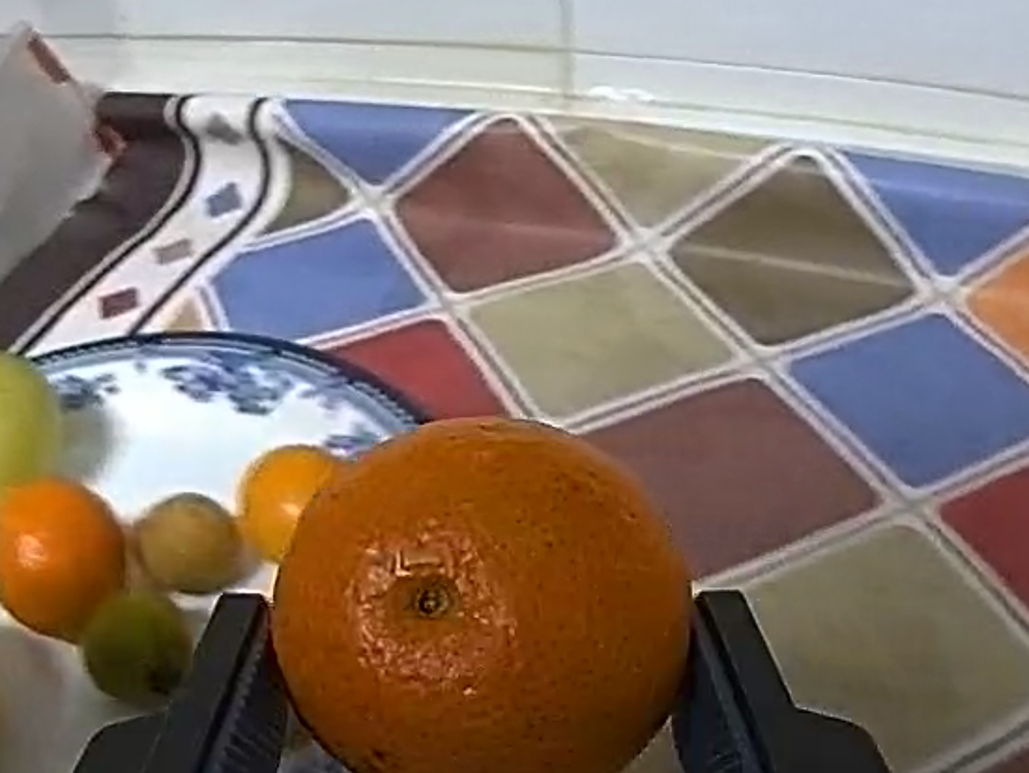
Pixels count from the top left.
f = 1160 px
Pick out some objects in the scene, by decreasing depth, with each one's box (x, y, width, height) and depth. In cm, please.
- small brown fruit: [133, 492, 112, 103]; 29.0 cm
- small green fruit: [77, 590, 116, 114]; 25.9 cm

